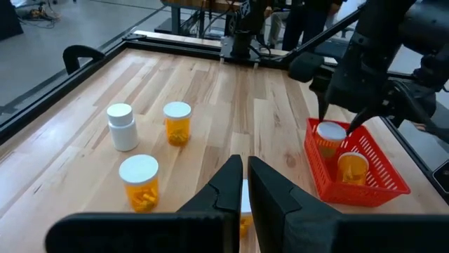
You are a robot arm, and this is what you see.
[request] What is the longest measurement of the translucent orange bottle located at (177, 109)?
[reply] 7.7 cm
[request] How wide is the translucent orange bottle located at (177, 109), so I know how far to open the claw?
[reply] 3.9 cm
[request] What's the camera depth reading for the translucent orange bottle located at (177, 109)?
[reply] 37.7 cm
